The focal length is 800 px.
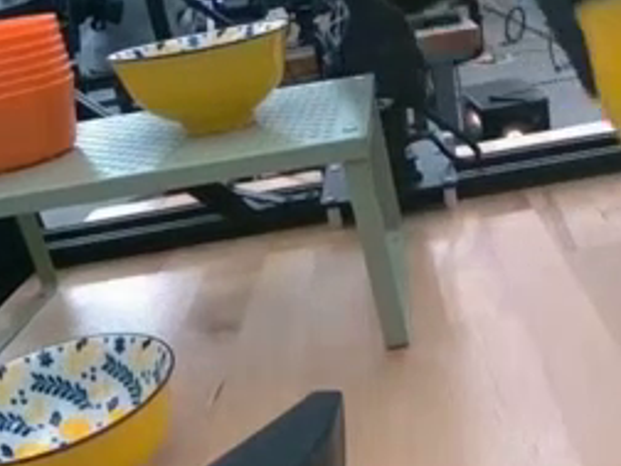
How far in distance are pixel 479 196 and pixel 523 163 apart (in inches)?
2.46

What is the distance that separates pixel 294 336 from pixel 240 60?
201 millimetres

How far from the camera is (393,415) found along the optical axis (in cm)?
46.8

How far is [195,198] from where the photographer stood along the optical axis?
3.014 ft

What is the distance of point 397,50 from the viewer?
0.716 m

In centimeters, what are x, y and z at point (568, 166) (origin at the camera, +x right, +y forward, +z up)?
(27.4, 82.5, 7.1)

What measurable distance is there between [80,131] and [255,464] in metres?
0.660

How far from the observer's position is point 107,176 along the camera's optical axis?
1.725ft

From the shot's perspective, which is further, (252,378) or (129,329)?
(129,329)

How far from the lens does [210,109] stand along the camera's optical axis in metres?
0.569

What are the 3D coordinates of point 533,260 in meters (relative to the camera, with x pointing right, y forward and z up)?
(0.185, 0.641, -0.022)

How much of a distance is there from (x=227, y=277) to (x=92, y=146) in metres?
0.184

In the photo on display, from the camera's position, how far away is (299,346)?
586 millimetres

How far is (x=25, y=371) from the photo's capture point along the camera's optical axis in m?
0.505

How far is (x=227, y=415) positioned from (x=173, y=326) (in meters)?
0.171

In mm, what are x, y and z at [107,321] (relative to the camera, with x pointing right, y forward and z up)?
(-173, 713, -79)

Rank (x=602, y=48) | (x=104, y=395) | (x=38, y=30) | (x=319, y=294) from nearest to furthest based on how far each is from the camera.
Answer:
(x=602, y=48) → (x=104, y=395) → (x=38, y=30) → (x=319, y=294)

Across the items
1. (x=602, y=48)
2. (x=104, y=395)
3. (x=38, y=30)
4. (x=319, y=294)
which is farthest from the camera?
(x=319, y=294)

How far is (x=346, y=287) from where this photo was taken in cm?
66.7

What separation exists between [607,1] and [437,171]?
24.71 inches

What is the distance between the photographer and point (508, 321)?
1.798 feet

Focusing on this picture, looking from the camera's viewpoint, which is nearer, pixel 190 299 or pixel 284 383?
pixel 284 383
